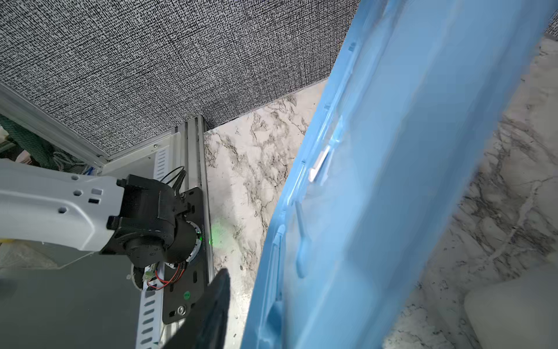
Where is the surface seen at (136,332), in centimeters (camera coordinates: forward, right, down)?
(29.0, -19.9, 23.0)

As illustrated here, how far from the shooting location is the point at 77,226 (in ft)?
0.607

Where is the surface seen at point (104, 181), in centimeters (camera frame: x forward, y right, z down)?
(20.8, -17.7, 1.4)

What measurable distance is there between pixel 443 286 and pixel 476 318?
33 mm

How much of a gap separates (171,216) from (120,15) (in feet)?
1.161

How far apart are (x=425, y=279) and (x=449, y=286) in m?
0.022

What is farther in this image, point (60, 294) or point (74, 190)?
point (60, 294)

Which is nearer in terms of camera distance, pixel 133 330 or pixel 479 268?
pixel 479 268

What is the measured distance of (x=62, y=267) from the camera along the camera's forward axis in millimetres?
386

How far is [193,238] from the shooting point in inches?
12.32

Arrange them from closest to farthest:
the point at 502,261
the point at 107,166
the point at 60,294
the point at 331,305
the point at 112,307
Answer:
the point at 331,305 < the point at 502,261 < the point at 112,307 < the point at 60,294 < the point at 107,166

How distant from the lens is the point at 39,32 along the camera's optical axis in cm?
33.1

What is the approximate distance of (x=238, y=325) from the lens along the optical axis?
26.3 cm

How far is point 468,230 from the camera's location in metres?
0.249

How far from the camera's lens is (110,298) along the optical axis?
1.079ft

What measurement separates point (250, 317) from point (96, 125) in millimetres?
581

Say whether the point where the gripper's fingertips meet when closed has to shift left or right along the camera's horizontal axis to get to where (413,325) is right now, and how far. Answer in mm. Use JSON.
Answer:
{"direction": "right", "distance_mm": 162}

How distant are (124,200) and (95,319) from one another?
250 millimetres

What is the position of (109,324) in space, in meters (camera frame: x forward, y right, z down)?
(0.306, -0.252, 0.232)

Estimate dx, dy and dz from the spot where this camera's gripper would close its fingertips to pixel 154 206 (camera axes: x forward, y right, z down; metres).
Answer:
(0.141, -0.139, -0.006)

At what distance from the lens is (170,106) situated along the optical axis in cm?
48.6

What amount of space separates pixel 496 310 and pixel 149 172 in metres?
0.599

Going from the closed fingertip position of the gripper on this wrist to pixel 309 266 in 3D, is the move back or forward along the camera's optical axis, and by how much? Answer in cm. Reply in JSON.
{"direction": "back", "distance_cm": 4.2}

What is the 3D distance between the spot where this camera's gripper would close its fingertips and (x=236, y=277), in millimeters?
231

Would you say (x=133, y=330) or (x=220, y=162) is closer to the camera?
(x=133, y=330)

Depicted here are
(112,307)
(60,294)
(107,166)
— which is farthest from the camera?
(107,166)

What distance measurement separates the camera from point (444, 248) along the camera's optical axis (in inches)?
9.69
